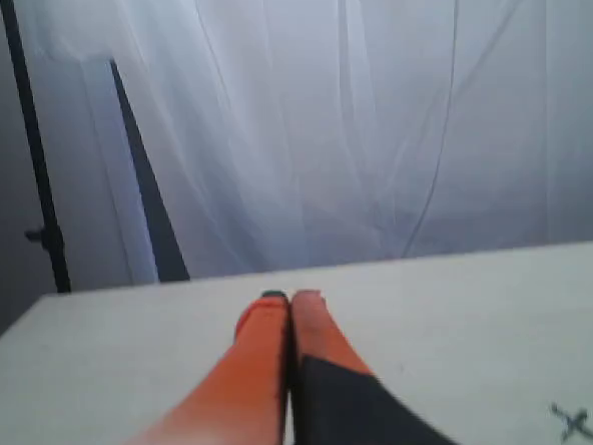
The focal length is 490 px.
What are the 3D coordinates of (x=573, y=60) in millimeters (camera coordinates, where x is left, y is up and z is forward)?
(-374, 219, 670)

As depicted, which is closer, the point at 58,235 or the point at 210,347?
the point at 210,347

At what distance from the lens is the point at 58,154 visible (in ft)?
2.552

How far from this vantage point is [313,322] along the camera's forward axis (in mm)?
100

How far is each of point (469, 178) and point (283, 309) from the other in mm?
702

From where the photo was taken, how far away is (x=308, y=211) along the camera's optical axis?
2.564 ft

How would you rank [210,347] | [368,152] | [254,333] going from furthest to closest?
[368,152] → [210,347] → [254,333]

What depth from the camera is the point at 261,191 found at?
0.765 metres

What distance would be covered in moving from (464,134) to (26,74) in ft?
2.104

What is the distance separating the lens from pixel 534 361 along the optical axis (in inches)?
18.54

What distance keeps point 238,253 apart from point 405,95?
0.357 metres

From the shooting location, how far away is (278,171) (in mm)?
758

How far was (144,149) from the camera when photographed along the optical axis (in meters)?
0.759

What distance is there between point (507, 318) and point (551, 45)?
1.240 ft

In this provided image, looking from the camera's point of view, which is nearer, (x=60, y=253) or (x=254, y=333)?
(x=254, y=333)

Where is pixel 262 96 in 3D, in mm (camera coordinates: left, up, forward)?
(49, 185, 715)

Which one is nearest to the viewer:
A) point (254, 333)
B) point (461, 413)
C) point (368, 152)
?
point (254, 333)

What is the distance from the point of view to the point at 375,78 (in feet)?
2.286

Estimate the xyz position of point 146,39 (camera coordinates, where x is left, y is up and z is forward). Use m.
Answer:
(0.215, 0.262, 0.694)

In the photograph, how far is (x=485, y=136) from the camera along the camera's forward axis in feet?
2.366

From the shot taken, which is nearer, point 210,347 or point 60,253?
point 210,347

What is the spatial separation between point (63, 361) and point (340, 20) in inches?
21.56

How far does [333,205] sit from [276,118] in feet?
0.535
